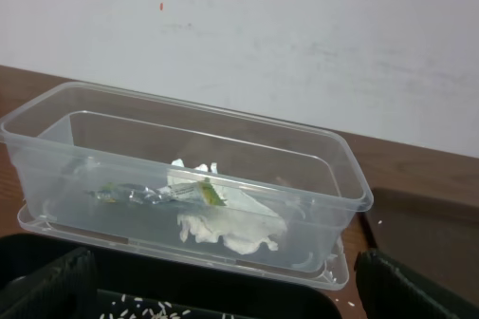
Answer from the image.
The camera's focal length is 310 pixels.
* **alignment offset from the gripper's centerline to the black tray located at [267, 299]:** right by 3.4 centimeters; down by 14.5 centimeters
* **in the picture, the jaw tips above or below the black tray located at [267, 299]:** above
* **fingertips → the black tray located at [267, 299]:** 18.2 centimeters
